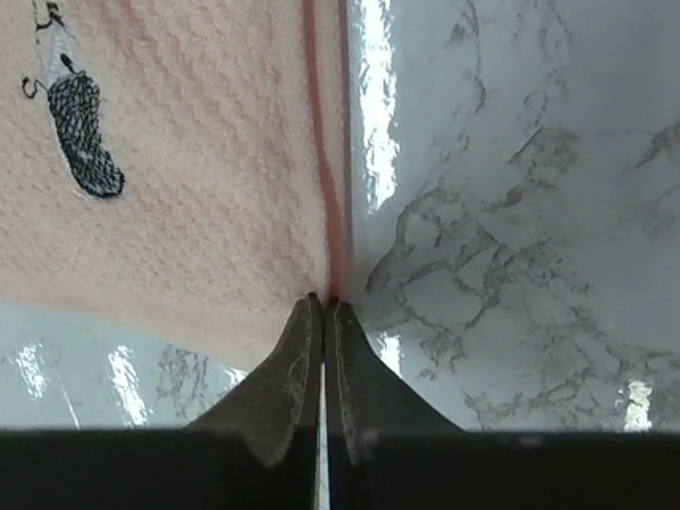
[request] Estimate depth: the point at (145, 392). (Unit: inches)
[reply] approx. 8.1 in
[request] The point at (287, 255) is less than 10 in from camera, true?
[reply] yes
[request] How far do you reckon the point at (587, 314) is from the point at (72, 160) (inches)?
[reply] approx. 5.1 in
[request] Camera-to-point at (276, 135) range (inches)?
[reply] approx. 5.2 in
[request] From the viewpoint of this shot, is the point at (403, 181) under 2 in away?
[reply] no
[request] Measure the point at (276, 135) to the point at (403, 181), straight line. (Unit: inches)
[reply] approx. 1.1 in
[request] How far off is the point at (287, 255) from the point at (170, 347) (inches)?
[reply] approx. 2.5 in
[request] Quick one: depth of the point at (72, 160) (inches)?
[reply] approx. 6.2 in
